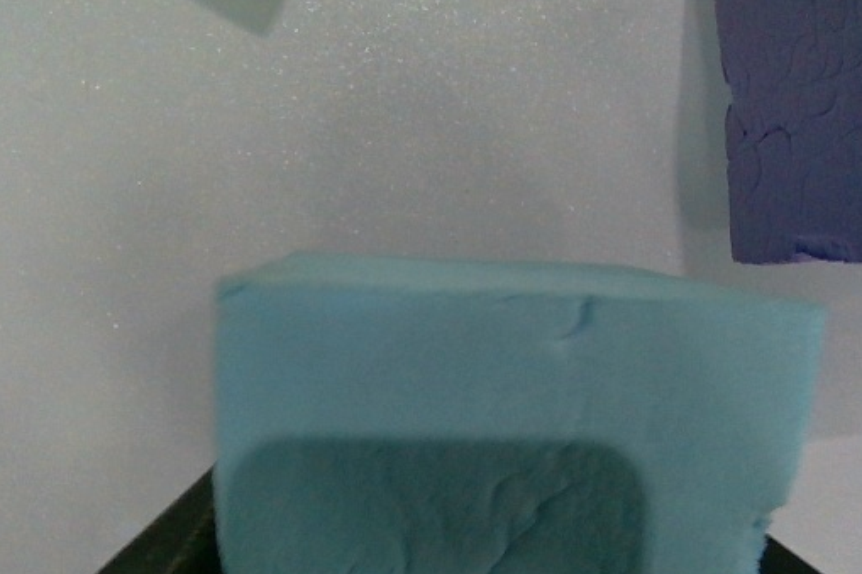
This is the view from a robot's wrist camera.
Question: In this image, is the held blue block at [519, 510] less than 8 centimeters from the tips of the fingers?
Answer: yes

